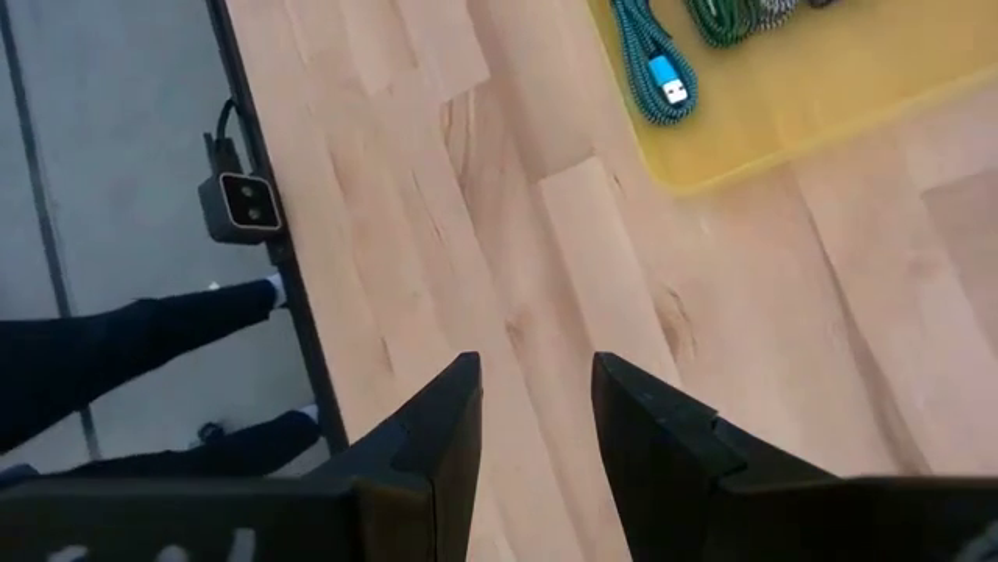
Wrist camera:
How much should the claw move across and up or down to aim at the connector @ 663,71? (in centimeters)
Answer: right: 8.5; up: 6.9
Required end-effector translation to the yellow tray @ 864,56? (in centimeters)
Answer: right: 18.2; up: 7.5; forward: 19.0
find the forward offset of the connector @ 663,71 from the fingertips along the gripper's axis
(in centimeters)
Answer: 21.6
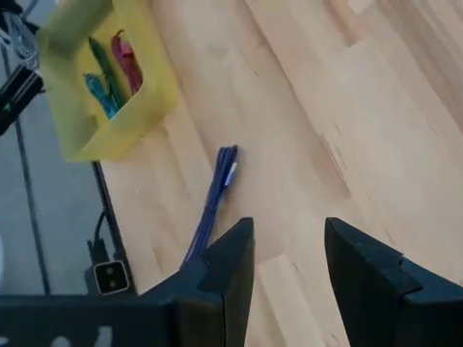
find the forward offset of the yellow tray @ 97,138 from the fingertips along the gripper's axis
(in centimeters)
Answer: 31.4
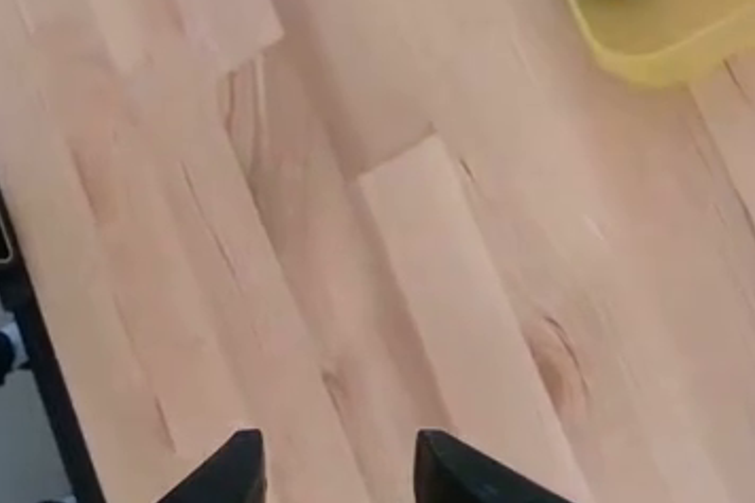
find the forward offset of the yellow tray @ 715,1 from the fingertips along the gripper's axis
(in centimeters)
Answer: 19.5
